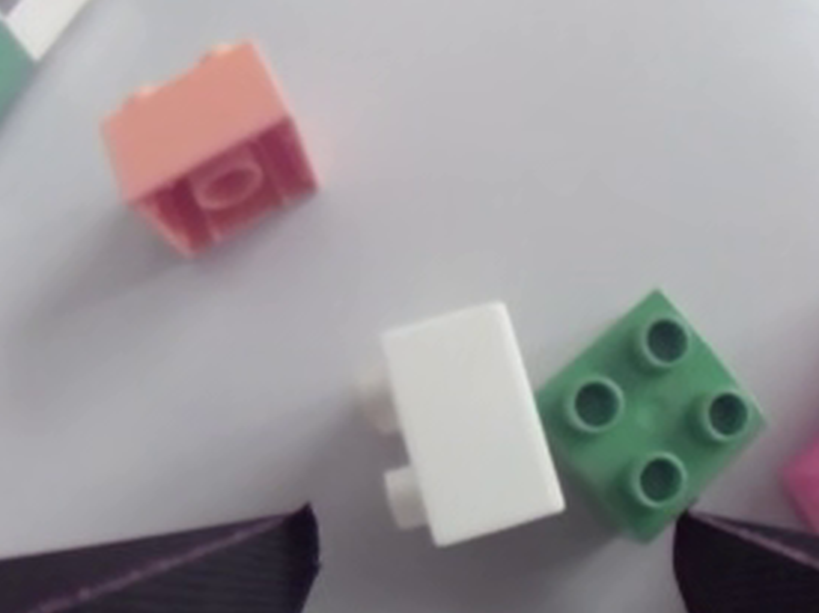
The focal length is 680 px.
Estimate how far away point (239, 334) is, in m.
0.125
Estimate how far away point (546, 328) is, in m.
0.130
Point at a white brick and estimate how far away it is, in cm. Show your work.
Pixel: (472, 424)
Endpoints: (423, 319), (485, 533)
Apparent size = √((485 − 423)² + (533 − 319)²) = 223 px
Real size ≈ 3.2 cm
Depth = focal length × real size ÷ apparent size = 680 × 3.2 ÷ 223 = 9.8 cm
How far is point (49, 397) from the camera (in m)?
0.119
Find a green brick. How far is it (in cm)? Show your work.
Pixel: (650, 409)
Endpoints: (584, 352), (705, 487)
Apparent size = √((705 − 584)² + (487 − 352)²) = 181 px
Real size ≈ 3.1 cm
Depth = focal length × real size ÷ apparent size = 680 × 3.1 ÷ 181 = 11.6 cm
